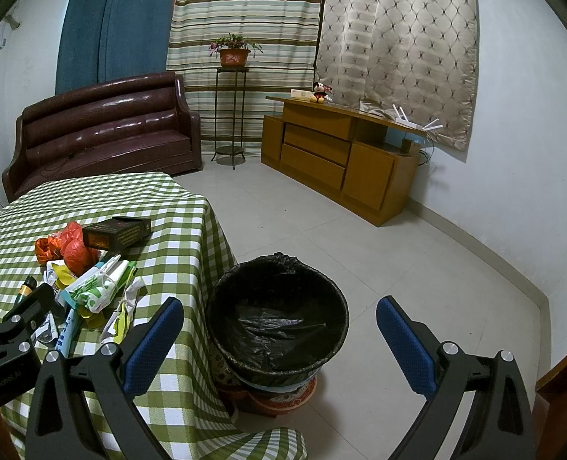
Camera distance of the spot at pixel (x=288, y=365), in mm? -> Somewhere near 315 mm.
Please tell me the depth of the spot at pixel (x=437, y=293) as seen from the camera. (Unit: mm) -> The camera is 966 mm from the spot at pixel (x=437, y=293).
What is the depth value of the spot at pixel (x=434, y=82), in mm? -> Approximately 1086 mm.
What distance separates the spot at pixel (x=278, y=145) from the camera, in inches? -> I'd say 73.3 in.
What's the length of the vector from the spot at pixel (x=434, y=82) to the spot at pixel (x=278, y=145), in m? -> I get 1.331 m.
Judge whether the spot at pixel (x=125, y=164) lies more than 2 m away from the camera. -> no
